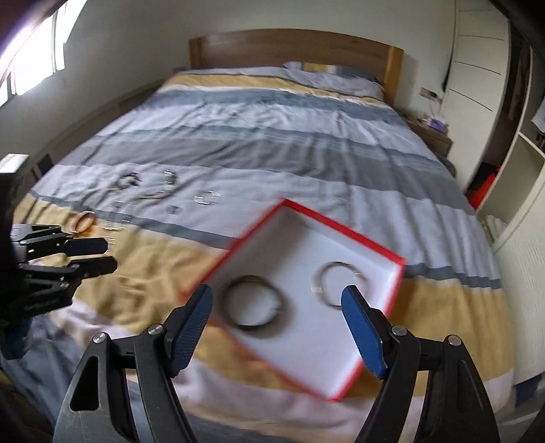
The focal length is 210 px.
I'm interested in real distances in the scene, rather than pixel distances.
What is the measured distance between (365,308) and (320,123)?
70.6cm

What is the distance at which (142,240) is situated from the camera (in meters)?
0.30

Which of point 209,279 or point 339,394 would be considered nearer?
point 339,394

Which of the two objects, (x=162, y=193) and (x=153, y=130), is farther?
(x=153, y=130)

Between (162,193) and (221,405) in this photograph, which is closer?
(221,405)

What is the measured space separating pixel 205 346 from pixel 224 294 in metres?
0.07

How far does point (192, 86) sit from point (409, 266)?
61.78 inches

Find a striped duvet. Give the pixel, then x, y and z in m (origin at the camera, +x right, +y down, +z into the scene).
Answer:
(272, 136), at (-0.013, -0.272, 0.555)

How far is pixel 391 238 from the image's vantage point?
12.20 inches

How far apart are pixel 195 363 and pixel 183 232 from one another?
0.21m

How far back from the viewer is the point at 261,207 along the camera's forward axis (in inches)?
14.05

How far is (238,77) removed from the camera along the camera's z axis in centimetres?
114.3

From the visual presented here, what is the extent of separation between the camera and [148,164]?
0.46 meters

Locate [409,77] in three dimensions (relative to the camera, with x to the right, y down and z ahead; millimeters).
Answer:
(1107, -1299, 1132)

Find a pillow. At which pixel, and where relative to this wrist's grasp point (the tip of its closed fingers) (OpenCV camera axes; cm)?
(319,67), offset (31.9, -128.8, 108.7)

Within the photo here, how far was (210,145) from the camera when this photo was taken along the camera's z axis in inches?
20.49

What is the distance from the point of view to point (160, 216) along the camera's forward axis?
342 mm

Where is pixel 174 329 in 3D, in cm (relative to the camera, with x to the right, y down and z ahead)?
(-4.1, 3.9, 7.0)

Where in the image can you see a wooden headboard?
(293, 46)

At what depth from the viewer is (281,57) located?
125.4 centimetres
